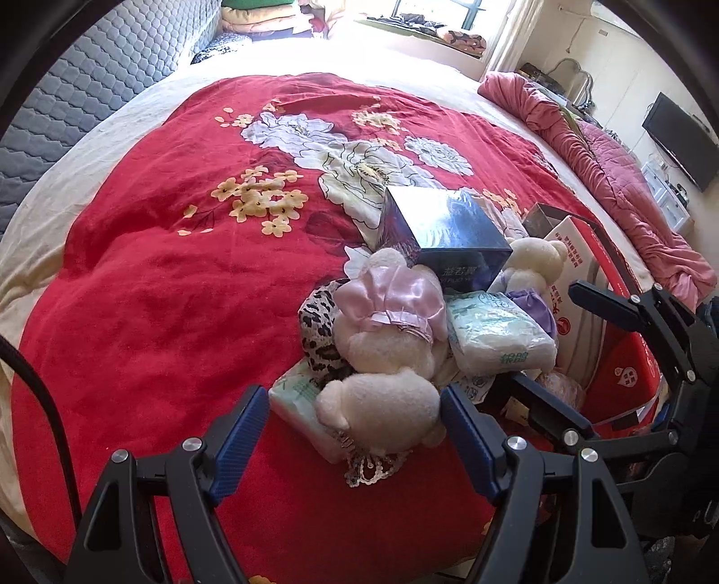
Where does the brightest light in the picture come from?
The window at the back
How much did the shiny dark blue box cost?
Can't tell from the photo
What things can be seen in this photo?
A bed with a floral cover, stuffed toys, a dark blue box, plastic-wrapped packets, a red box, a folded pink quilt, a wall-mounted screen and black gripper parts.
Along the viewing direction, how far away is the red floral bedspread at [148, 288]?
15.3 centimetres
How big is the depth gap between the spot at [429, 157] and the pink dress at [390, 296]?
20.9 centimetres
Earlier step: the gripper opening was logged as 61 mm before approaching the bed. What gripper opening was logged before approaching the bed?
61 mm
